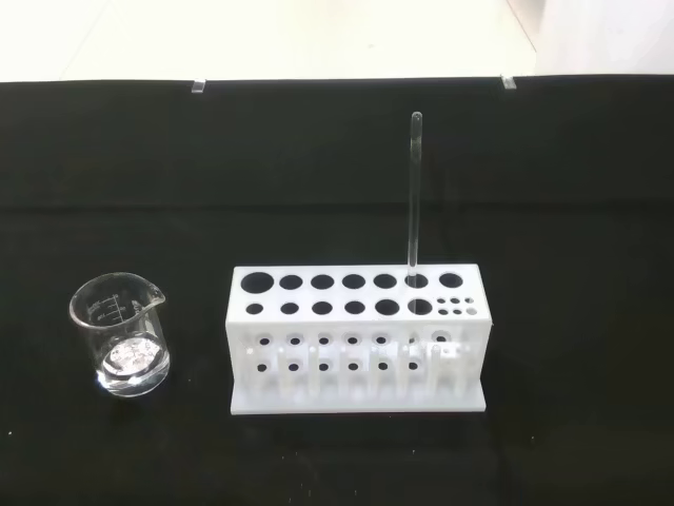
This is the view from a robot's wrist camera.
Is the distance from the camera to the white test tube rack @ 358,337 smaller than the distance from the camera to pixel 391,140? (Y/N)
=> Y
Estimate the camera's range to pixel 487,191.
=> ~83.1 cm
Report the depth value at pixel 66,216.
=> ~79.6 cm
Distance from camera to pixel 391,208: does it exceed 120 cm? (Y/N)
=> N
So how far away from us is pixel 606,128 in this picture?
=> ~94.5 cm
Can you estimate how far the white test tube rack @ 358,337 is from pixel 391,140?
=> ~42.7 cm
